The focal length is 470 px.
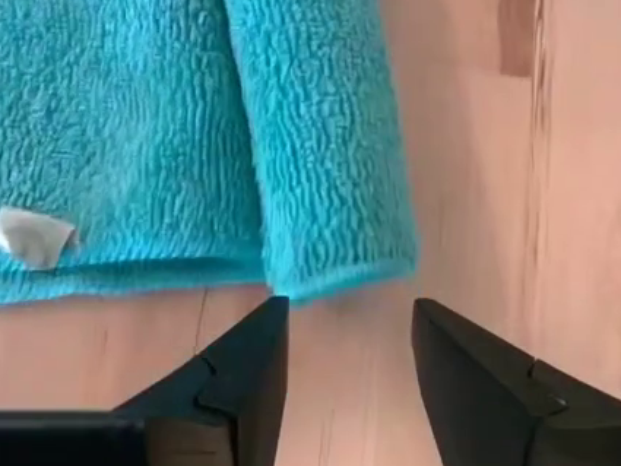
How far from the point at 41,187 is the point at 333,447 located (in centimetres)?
10.7

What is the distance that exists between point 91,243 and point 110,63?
1.98 inches

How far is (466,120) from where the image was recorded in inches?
5.87

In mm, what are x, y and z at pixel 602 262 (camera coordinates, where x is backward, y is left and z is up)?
(-152, -96, -10)

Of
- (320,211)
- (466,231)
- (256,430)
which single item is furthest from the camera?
(466,231)

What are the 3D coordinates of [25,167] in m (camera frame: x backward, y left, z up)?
(-0.125, 0.075, 0.017)

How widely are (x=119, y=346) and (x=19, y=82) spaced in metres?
0.076

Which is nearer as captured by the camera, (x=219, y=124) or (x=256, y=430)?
(x=256, y=430)

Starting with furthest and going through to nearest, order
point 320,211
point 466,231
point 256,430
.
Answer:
point 466,231 → point 320,211 → point 256,430

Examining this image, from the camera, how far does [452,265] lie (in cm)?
14.4

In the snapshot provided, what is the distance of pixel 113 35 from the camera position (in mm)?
132

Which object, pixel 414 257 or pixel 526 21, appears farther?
pixel 526 21

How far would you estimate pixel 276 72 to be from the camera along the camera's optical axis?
0.389 ft

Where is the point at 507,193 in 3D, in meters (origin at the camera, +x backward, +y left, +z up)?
(-0.149, -0.063, 0.013)

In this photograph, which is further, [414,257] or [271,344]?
[414,257]

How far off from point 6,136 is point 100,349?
0.202 ft

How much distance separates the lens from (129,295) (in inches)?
5.05

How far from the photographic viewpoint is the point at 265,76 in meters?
0.119

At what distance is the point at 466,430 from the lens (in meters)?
0.077

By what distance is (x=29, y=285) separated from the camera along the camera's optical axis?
122mm

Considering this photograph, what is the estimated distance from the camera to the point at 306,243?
0.380ft

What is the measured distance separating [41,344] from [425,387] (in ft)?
0.321

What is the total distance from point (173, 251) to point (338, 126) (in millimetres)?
54
